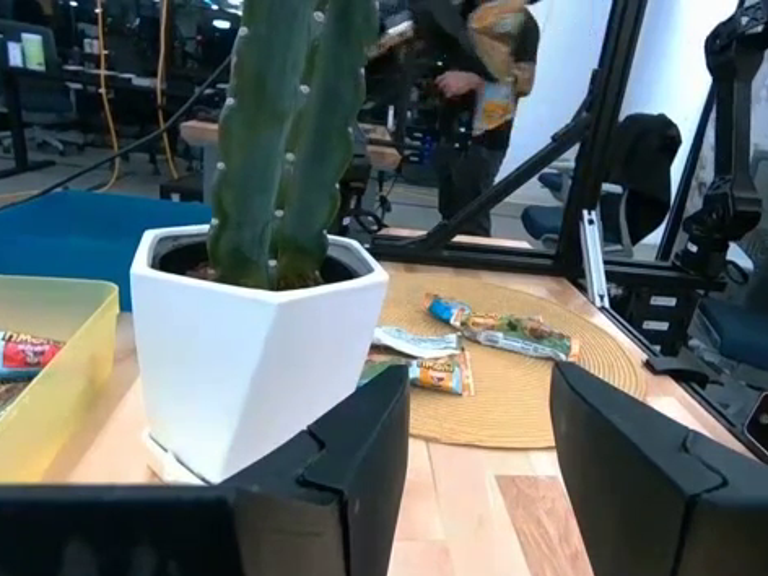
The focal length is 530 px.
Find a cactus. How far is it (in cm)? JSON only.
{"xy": [305, 38], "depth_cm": 24.4}
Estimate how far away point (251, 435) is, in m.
0.292
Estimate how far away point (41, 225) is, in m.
0.572
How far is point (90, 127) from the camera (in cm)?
370.3
